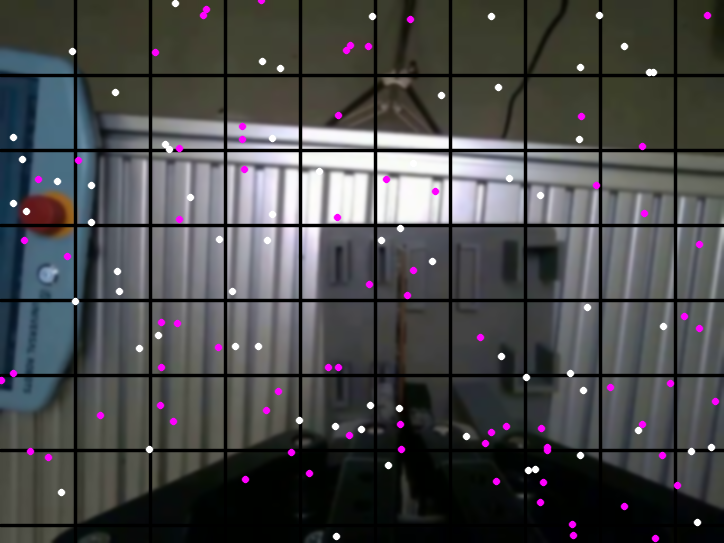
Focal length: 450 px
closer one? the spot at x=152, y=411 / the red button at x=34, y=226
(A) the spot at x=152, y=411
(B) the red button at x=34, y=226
(B) the red button at x=34, y=226
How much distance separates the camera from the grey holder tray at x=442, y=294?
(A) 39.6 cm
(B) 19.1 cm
(A) 39.6 cm
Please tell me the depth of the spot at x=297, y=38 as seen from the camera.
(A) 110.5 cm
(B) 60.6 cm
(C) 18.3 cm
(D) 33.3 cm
(A) 110.5 cm
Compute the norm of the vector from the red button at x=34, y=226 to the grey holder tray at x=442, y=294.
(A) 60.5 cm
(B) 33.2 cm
(B) 33.2 cm
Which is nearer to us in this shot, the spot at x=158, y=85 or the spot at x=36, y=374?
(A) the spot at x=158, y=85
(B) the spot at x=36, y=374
(B) the spot at x=36, y=374
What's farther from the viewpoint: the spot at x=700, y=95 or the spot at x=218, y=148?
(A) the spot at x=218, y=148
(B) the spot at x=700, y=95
(B) the spot at x=700, y=95
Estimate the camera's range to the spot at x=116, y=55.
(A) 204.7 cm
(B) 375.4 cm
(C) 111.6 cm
(C) 111.6 cm
